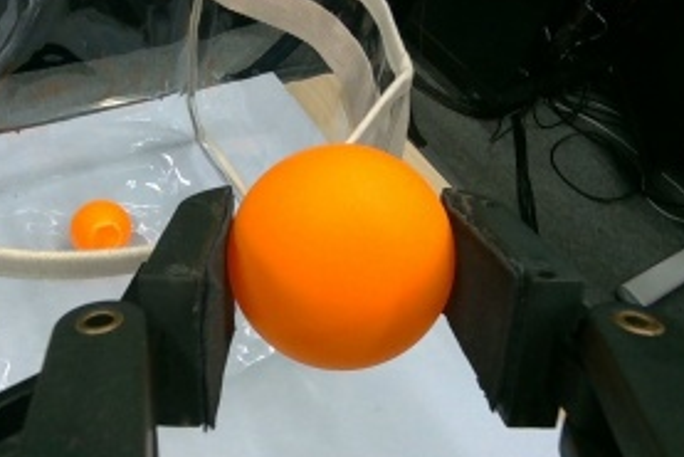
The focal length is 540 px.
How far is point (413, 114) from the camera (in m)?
1.588
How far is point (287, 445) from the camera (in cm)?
32.1
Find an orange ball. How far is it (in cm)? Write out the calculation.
Pixel: (100, 228)
Endpoints: (70, 224), (129, 224)
Apparent span = 129 - 70 = 59 px
Physical span: about 3.8 cm
Depth = focal length * physical span / apparent span = 540 * 3.8 / 59 = 34.8 cm
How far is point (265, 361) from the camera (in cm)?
35.2
